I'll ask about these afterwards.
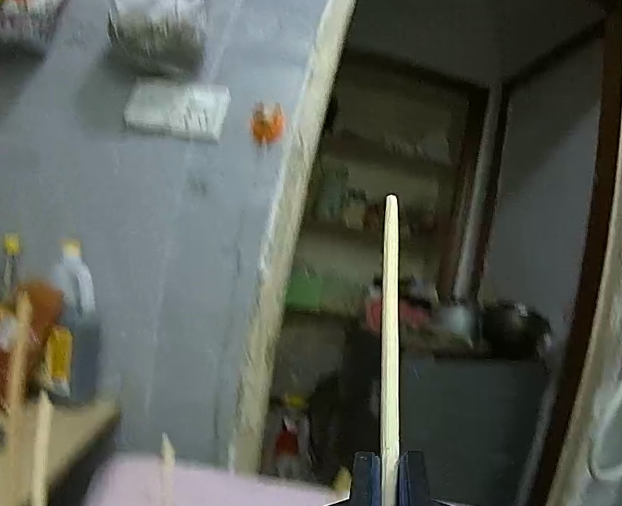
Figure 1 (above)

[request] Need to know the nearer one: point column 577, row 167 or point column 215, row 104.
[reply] point column 215, row 104
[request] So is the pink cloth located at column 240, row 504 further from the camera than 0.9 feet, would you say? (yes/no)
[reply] Yes
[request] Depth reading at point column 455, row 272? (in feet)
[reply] 6.7
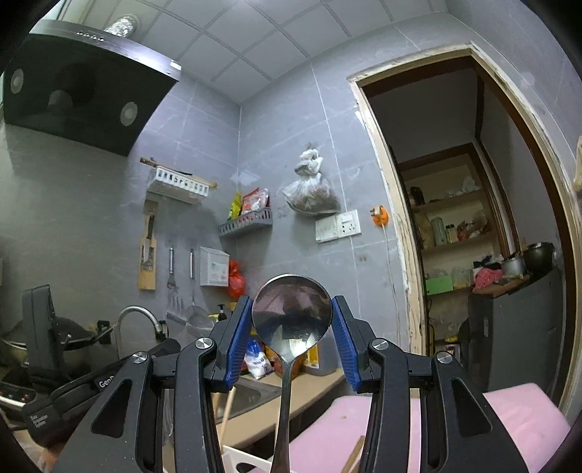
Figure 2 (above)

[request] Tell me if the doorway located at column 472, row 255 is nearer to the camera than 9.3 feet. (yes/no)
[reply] Yes
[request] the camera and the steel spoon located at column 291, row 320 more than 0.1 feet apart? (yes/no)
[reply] Yes
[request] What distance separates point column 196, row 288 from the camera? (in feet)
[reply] 2.8
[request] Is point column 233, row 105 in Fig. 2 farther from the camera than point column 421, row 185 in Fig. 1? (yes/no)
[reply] No
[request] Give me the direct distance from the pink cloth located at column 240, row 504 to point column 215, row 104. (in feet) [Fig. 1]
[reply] 2.0
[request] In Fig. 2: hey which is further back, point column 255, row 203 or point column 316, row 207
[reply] point column 255, row 203
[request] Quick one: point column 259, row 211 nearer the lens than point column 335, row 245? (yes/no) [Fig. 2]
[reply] No
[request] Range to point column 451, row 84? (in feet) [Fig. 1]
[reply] 7.1
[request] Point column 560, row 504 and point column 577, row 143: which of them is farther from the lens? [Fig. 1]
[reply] point column 577, row 143
